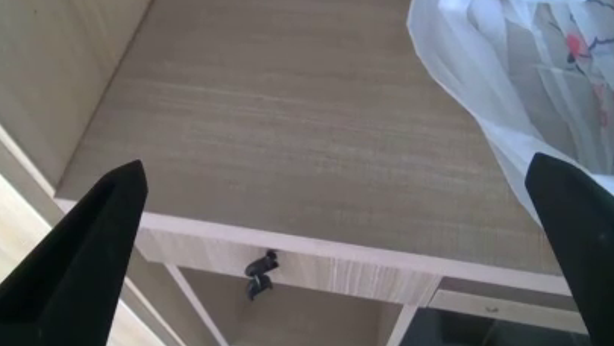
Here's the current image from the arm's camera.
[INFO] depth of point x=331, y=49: 17.8 in
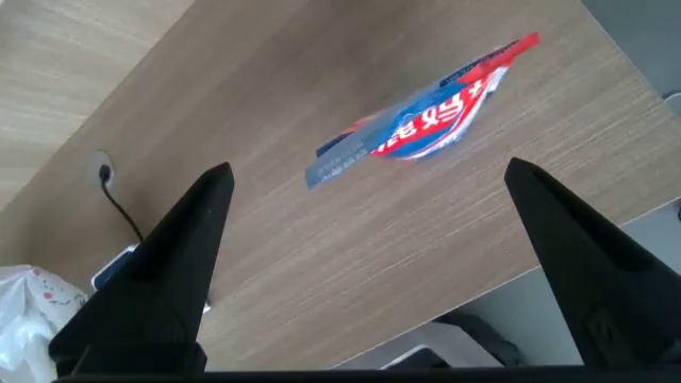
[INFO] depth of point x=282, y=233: 16.1 in
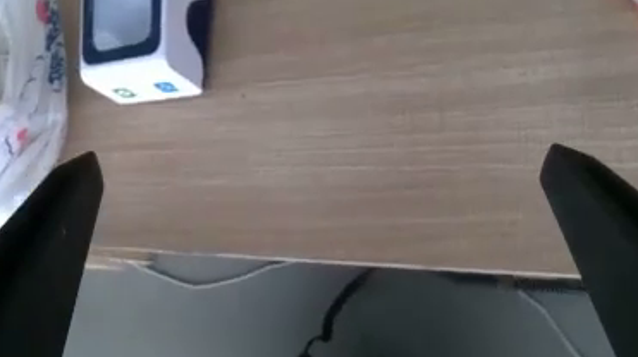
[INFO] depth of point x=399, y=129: 15.3 in
